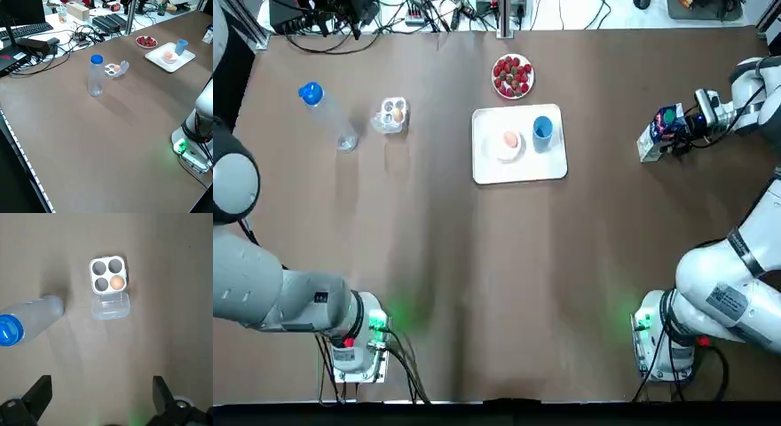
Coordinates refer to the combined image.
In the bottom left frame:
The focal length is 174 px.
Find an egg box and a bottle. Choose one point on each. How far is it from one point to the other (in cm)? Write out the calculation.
Egg box: pixel (108, 275), depth ~ 50.4 cm
Bottle: pixel (22, 322), depth ~ 34.1 cm
Gap across the image ~ 21.6 cm
Depth gap = 50.4 - 34.1 = 16.3 cm
Straight-line distance = sqrt(gap across the image**2 + depth gap**2) = sqrt(21.6**2 + 16.3**2) = 27.1 cm
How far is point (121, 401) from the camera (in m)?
0.643
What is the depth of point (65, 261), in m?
0.526
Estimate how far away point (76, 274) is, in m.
0.535
